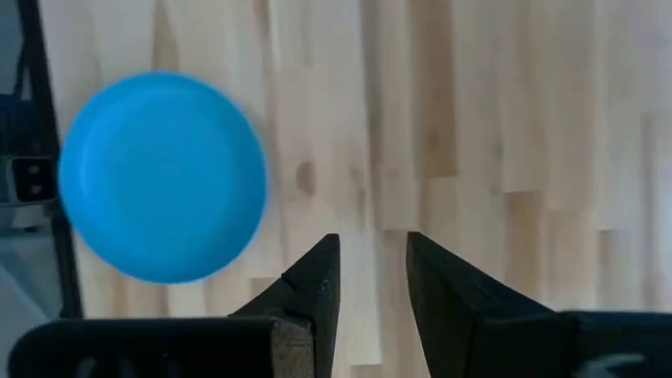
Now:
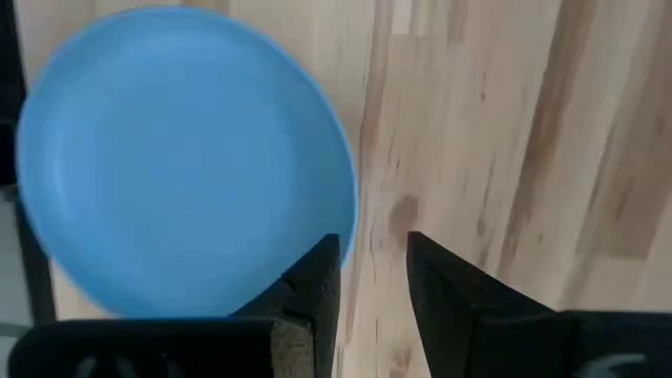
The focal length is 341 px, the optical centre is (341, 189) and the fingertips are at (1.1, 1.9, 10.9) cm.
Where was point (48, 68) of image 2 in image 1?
[78, 117]
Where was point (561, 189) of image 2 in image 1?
[394, 141]
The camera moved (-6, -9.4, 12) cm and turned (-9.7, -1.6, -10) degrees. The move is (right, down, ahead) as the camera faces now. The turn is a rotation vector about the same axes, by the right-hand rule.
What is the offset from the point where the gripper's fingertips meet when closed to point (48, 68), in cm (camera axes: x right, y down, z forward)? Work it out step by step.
Match in image 1: (78, 117)
Lens distortion: small
Without the rotation = (78, 117) rotated by (9.7, 1.6, 10) degrees = (99, 9)
Parallax in y = 9 − 68 = -59 px
Pixels from centre = 9 − 189 = -180 px
Depth = (focal length × move down − pixels from centre × move ahead) ÷ parallax = (341 × (-9.4) − (-180) × 12) ÷ (-59) = (-3205.4 − (-2160)) ÷ (-59) = -1045.4 ÷ (-59) = 17.7 cm
Right of the camera ≈ -15.4 cm
Down from the camera ≈ -6.4 cm
Offset = (right, down, depth) − fingertips = (-15.4, -6.4, 17.7) − (1.1, 1.9, 10.9) = (-16.5, -8.3, 6.8) cm
Between the fingers? no
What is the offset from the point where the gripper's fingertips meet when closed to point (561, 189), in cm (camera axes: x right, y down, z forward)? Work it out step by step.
Match in image 1: (394, 141)
Lens distortion: small
Without the rotation = (394, 141) rotated by (9.7, 1.6, 10) degrees = (419, 91)
Parallax in x = 419 − 561 = -142 px
Pixels from centre = 419 − 341 = 78 px
Depth = (focal length × move right − pixels from centre × move ahead) ÷ parallax = (341 × (-6) − 78 × 12) ÷ (-142) = (-2046 − 936) ÷ (-142) = -2982 ÷ (-142) = 21.0 cm
Right of the camera = (x − centre x) × depth ÷ focal length = (561 − 341) × 21.0 ÷ 341 = 13.5 cm
Down from the camera = (y − centre y) × depth ÷ focal length = (189 − 189) × 21.0 ÷ 341 = 0.0 cm
Offset = (right, down, depth) − fingertips = (13.5, 0.0, 21.0) − (1.1, 1.9, 10.9) = (12.4, -1.9, 10.1) cm
Between the fingers? no
